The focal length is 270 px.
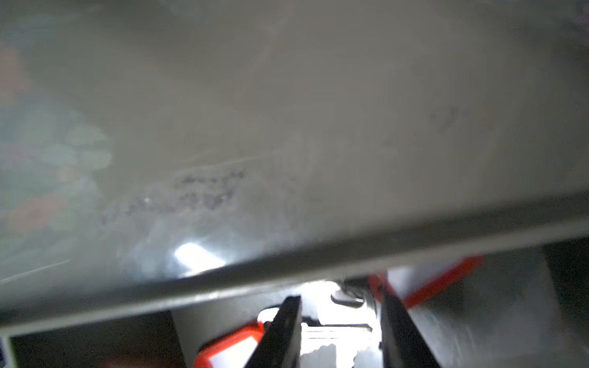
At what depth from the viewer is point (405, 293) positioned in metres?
0.106

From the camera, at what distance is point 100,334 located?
12.0cm

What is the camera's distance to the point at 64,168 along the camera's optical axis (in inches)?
2.89

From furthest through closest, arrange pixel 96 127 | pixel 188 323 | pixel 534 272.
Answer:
pixel 188 323, pixel 534 272, pixel 96 127

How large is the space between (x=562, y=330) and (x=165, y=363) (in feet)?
0.547

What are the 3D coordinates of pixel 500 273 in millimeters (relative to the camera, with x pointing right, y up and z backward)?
(78, -32, -94)

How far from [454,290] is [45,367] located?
0.143 m

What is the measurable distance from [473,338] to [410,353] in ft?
0.174

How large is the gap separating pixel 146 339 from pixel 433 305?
0.411 feet

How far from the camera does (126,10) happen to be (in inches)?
2.54

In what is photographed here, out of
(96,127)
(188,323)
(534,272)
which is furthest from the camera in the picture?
(188,323)

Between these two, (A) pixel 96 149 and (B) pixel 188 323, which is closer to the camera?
(A) pixel 96 149

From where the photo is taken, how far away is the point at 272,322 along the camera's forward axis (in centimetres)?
8.3

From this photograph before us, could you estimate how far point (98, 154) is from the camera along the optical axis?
2.76 inches

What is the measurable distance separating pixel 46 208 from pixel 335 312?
0.327 feet

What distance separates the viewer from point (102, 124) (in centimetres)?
6.9

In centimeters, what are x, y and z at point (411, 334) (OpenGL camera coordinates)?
(3.3, -3.8, -7.3)

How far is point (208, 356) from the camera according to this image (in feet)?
0.465

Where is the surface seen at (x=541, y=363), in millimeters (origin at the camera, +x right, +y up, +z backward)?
(92, -63, -92)

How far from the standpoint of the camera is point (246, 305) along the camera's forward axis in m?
0.134

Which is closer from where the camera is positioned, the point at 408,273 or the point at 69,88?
the point at 69,88

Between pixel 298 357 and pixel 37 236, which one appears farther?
pixel 298 357

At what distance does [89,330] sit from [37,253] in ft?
0.179
